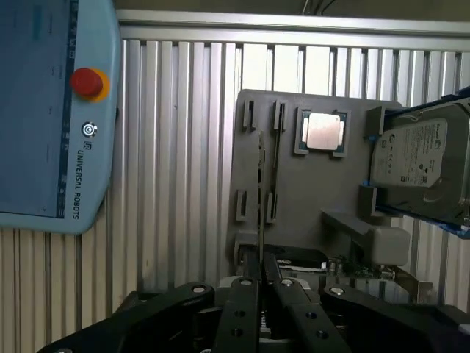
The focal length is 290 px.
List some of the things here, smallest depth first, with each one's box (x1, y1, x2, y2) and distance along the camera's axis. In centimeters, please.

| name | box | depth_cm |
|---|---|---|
| silver CPU processor | [370, 98, 470, 227] | 26.7 |
| silver CPU processor | [302, 113, 344, 151] | 34.5 |

